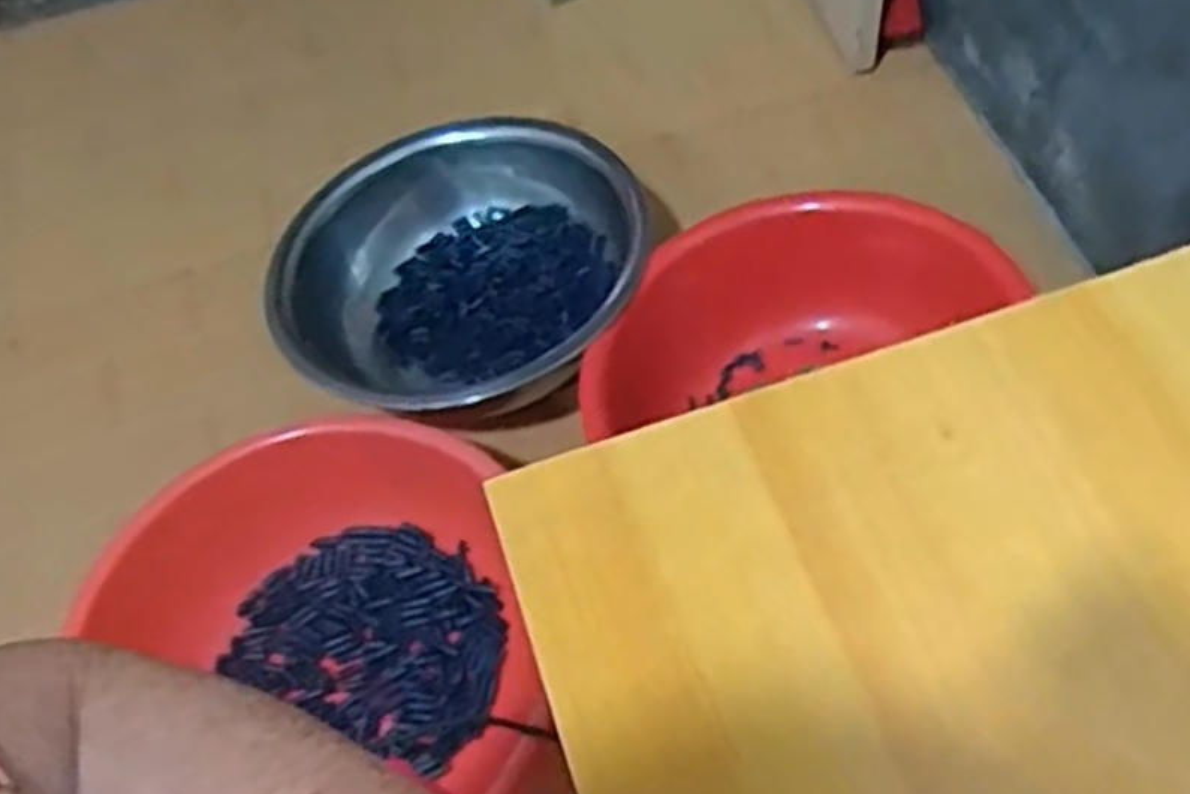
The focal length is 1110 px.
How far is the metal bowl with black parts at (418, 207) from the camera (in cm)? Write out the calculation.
Edges: (267, 269), (643, 269)
True size: about 34.3 cm
Apparent size = 643 - 267 = 376 px
Depth = focal length * true size / apparent size = 1110 * 34.3 / 376 = 101.3 cm
